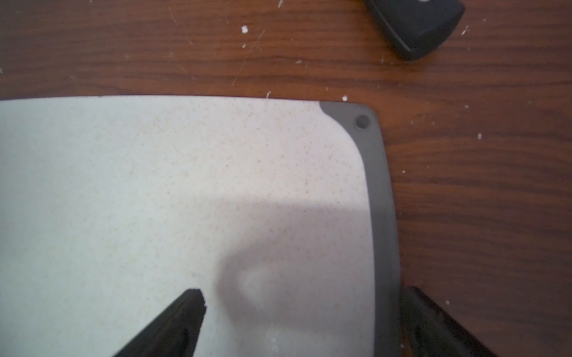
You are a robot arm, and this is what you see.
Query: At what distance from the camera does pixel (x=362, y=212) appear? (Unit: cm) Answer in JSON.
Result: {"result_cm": 10.3}
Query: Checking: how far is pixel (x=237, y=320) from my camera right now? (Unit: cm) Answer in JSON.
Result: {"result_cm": 10.4}
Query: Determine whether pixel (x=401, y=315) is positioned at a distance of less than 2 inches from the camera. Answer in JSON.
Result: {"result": false}
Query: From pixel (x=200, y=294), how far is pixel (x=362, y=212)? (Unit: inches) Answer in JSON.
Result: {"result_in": 3.5}
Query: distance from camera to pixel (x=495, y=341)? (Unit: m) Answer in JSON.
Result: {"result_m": 0.089}
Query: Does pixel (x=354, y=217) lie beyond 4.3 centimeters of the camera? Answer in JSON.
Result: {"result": true}
